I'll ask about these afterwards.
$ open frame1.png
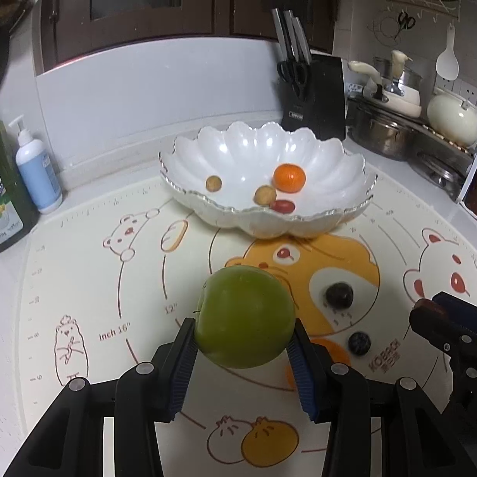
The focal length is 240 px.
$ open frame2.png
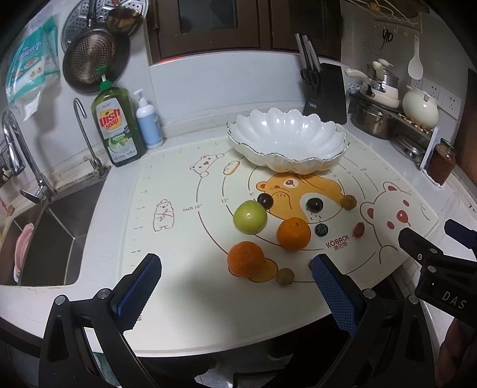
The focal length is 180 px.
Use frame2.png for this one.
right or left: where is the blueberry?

Right

